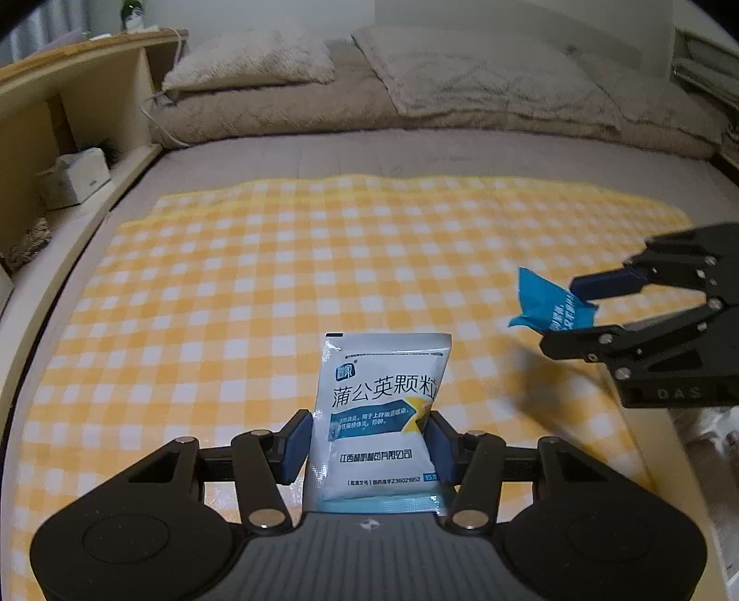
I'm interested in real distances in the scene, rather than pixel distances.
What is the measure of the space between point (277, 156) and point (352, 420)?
0.54m

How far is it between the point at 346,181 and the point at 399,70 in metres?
0.42

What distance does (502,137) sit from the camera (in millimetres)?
623

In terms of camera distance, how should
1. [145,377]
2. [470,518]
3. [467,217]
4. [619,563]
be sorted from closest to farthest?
1. [619,563]
2. [470,518]
3. [145,377]
4. [467,217]

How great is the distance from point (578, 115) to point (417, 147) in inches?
21.00

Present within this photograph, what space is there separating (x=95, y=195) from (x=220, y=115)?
0.995 feet

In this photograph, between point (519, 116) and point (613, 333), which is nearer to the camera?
point (613, 333)

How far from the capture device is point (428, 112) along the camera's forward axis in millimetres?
617

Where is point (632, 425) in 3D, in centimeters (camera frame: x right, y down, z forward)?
(21.3, 7.1, 21.1)

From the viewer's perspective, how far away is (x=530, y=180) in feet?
1.56

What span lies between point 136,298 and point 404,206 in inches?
13.07

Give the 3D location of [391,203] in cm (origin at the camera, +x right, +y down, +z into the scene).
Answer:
(2.9, -17.1, 41.8)

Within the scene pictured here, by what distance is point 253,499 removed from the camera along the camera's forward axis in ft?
0.21

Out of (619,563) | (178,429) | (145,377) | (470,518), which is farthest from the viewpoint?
(145,377)

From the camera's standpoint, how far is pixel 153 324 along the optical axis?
0.893 ft

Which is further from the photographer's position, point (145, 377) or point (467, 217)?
point (467, 217)

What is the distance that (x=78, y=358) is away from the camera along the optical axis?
0.24m

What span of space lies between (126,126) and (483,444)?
876 millimetres

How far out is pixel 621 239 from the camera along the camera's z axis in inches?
15.10

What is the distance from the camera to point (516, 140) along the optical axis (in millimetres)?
619

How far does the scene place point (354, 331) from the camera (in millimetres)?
281

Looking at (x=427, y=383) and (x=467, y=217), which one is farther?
(x=467, y=217)

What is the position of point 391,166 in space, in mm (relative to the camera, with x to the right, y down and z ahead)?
(37, -273, 503)
